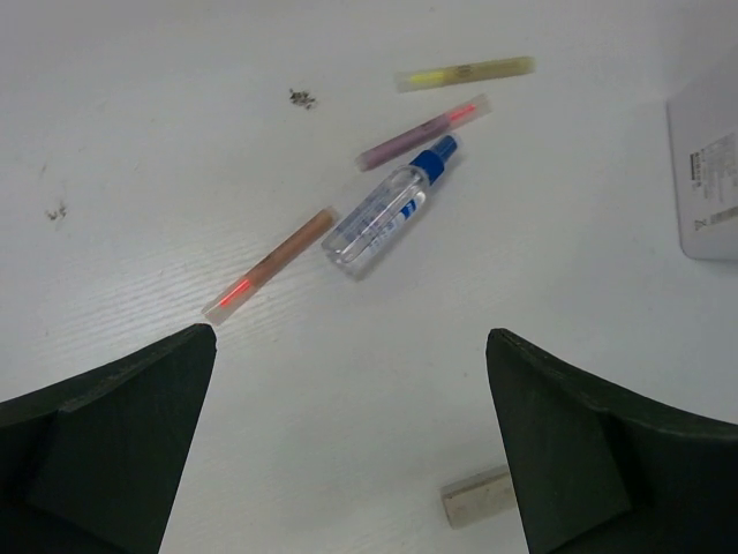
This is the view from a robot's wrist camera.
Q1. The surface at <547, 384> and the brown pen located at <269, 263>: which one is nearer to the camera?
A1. the surface at <547, 384>

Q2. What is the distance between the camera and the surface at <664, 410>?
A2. 8.1 centimeters

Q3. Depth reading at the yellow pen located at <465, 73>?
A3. 36.1 centimeters

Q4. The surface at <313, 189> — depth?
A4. 34.0 centimeters

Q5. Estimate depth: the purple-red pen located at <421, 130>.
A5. 34.7 centimeters

